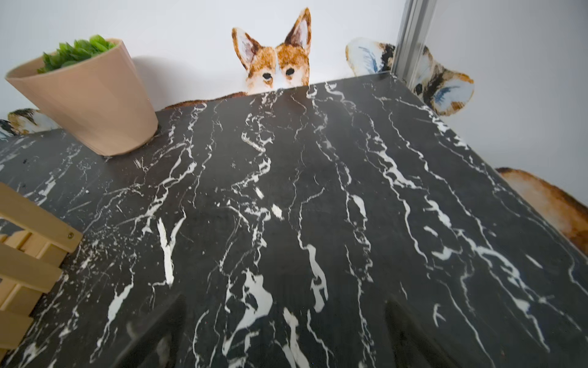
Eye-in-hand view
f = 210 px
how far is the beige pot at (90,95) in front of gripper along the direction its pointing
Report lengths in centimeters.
21.6cm
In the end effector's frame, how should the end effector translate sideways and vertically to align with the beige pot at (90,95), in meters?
0.249m left, 0.068m up
